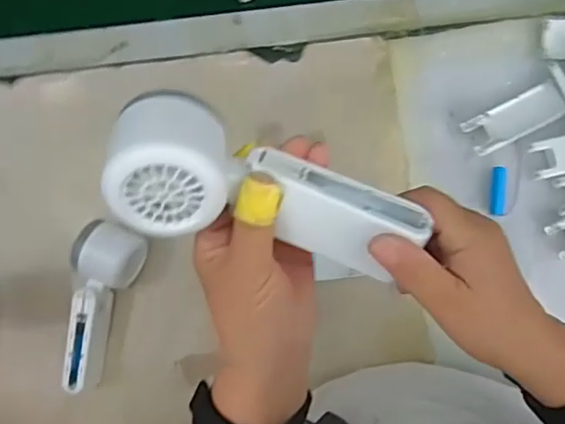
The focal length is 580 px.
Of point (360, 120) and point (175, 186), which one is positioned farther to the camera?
point (360, 120)

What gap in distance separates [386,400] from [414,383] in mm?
29

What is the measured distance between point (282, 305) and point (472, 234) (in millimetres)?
110

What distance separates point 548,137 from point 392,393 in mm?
300

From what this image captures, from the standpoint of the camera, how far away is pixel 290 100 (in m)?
0.619

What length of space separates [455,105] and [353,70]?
0.112 metres

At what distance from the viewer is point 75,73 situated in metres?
0.640

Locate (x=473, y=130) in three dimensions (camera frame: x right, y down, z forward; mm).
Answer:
(199, -84, 576)

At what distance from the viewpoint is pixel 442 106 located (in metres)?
0.590

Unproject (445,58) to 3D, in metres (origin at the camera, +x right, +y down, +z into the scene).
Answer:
(0.172, -0.158, 0.585)

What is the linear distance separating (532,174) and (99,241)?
0.439m

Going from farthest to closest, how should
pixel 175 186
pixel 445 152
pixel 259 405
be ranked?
pixel 445 152, pixel 259 405, pixel 175 186

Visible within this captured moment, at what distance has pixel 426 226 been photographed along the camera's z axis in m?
0.308

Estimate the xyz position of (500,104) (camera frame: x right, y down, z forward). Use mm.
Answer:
(225, -110, 571)

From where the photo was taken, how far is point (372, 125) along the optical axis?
60.1 cm

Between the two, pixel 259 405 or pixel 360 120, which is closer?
pixel 259 405

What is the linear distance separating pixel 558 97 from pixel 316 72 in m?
0.248

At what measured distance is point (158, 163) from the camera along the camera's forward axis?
276 mm

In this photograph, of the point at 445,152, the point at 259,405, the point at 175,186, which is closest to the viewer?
the point at 175,186

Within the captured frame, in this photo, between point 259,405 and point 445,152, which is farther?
point 445,152

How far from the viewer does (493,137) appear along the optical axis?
0.570 metres

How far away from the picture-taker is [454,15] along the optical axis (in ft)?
1.912

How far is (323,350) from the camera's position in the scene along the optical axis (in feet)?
1.942
